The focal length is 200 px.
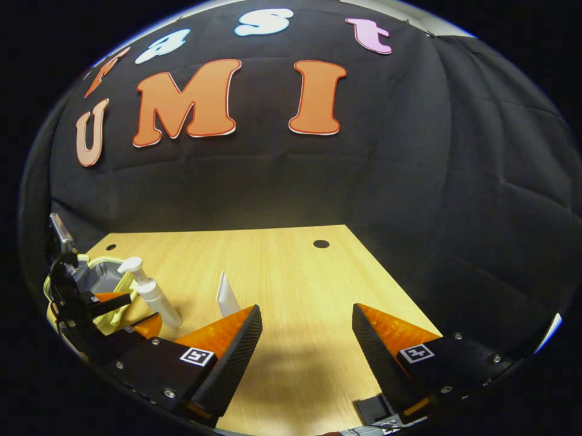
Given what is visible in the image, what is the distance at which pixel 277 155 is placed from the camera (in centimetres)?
57.1

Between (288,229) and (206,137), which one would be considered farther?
(288,229)

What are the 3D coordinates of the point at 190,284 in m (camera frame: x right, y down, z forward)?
(-0.253, 0.184, 0.409)

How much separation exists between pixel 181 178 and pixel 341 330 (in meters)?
0.644

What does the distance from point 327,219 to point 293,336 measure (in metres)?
0.507

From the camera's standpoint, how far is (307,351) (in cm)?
25.2

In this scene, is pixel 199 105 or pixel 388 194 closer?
pixel 199 105

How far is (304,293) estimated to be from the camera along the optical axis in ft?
1.297

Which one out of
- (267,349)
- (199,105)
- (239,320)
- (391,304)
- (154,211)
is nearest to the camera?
(239,320)

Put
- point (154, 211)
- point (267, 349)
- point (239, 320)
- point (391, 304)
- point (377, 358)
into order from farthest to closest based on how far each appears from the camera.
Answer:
point (154, 211) > point (391, 304) > point (267, 349) > point (239, 320) > point (377, 358)

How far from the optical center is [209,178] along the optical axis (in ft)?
1.872

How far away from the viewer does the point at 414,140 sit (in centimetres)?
53.6

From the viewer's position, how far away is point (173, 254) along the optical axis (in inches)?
20.69

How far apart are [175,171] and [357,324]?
0.650 metres

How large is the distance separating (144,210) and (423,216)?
1046mm

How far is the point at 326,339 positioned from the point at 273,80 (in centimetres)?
74.8

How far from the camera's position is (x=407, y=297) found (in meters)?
0.347

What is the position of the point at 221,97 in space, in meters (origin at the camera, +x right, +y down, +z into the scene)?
(-0.212, -0.408, 0.443)

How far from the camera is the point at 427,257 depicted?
0.599 meters

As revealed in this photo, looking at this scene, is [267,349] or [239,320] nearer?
[239,320]

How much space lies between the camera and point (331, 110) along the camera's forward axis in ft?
1.707

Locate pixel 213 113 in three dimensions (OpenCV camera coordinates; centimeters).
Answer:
(-23.4, -35.3, 46.5)

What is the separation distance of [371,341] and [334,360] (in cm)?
22.5
